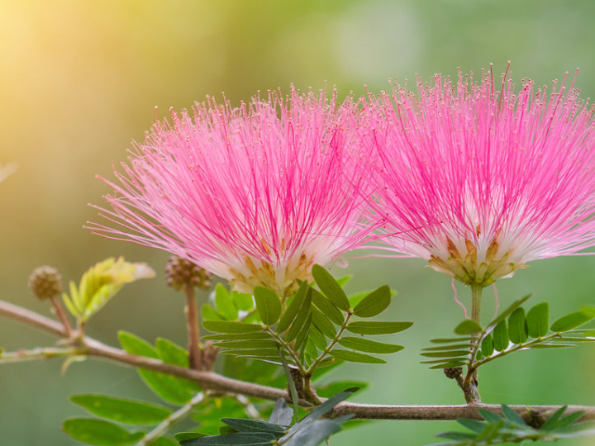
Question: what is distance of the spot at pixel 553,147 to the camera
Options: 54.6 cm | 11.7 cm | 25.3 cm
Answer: 11.7 cm

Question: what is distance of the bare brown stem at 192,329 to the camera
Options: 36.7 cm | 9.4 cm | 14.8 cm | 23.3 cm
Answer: 14.8 cm

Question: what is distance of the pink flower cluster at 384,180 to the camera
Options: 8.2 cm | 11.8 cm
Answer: 11.8 cm

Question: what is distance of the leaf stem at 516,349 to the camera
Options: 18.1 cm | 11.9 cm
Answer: 11.9 cm

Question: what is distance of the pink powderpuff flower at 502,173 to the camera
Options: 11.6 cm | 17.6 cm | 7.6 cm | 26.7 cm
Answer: 11.6 cm

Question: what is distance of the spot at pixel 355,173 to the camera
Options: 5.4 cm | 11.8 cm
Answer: 11.8 cm

